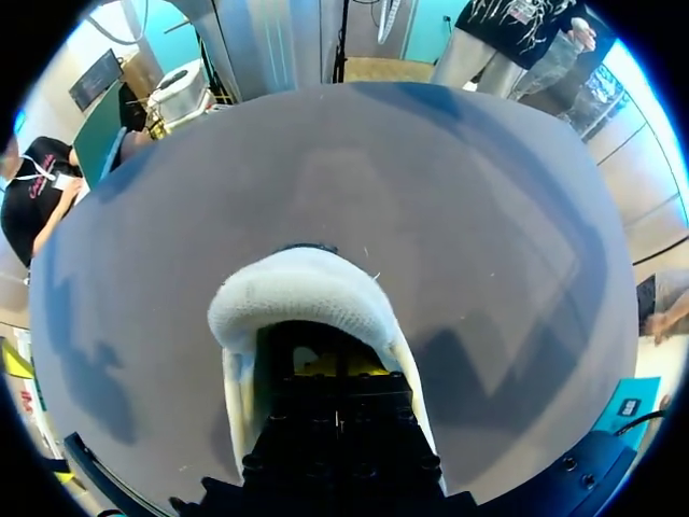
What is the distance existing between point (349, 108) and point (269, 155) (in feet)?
0.359

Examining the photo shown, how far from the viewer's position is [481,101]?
0.811 feet

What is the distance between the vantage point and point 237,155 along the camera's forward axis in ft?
0.640

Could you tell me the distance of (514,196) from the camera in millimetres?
199

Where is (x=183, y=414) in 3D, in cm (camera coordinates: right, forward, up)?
(-14.1, 13.0, -13.3)

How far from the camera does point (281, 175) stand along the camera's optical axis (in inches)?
7.47

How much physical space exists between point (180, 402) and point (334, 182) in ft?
0.792

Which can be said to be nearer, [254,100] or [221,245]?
[221,245]

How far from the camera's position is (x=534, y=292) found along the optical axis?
17.1 centimetres

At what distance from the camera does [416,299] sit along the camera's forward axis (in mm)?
166

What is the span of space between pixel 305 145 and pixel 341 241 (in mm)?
107

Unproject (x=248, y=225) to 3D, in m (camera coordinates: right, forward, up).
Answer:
(-0.079, 0.176, 0.031)

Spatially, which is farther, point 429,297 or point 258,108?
point 258,108

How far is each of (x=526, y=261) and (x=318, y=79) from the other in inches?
25.55

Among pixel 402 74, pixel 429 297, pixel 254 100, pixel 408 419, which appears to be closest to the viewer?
pixel 408 419

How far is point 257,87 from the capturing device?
0.421 metres

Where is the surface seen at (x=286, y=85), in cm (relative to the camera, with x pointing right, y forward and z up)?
(-14.0, 43.0, 44.5)

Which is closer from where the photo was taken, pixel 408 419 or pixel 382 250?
pixel 408 419

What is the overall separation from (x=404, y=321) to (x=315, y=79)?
0.643 metres

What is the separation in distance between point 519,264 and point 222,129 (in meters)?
0.356

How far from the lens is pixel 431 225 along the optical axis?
18.3cm

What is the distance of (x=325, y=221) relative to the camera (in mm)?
179

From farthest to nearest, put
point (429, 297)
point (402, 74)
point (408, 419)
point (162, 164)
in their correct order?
point (402, 74) > point (162, 164) > point (429, 297) > point (408, 419)
